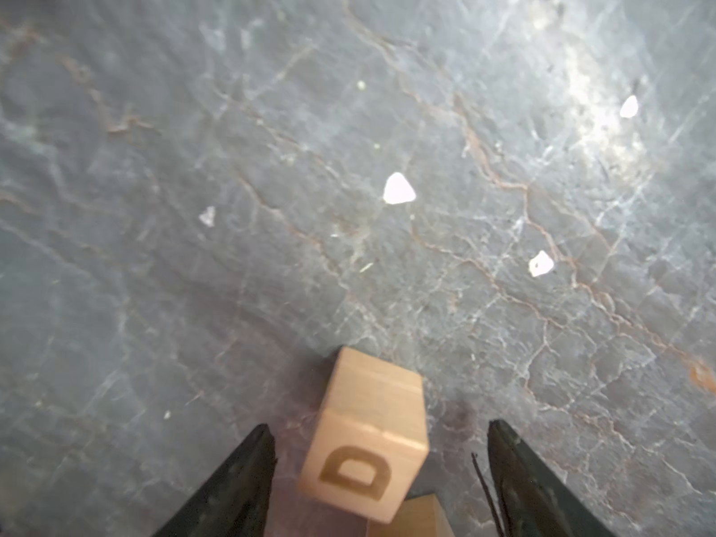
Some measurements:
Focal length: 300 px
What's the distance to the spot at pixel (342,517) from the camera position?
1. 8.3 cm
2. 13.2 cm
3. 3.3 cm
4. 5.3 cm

2

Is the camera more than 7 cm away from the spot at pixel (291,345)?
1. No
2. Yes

2

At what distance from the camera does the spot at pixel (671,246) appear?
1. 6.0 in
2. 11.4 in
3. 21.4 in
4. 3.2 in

4

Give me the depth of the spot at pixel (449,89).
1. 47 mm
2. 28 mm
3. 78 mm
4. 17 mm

3

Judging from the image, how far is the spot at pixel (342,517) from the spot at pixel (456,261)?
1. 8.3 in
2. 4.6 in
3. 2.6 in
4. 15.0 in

2

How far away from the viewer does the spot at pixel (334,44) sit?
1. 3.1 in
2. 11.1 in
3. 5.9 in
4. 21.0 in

1

